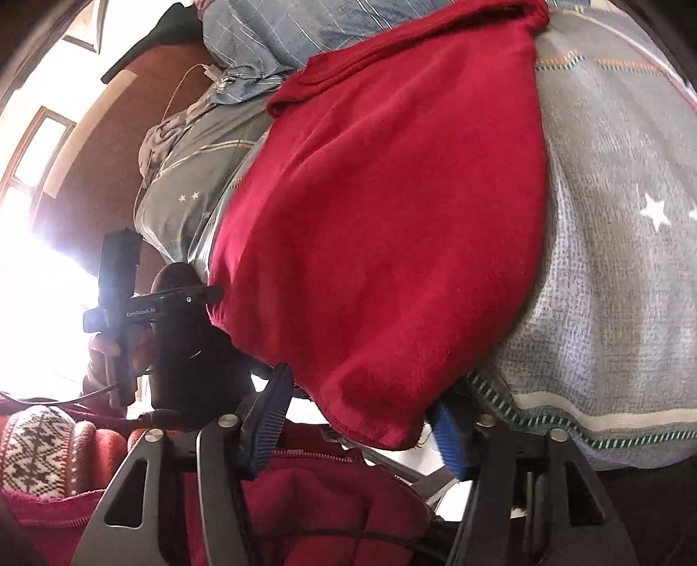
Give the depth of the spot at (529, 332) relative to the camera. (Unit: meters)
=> 0.083
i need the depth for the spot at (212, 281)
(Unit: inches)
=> 11.2
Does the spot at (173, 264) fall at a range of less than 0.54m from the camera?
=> Yep.
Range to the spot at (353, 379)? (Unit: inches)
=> 4.7
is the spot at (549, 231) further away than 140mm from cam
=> Nope.
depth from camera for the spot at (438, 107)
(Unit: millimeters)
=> 126
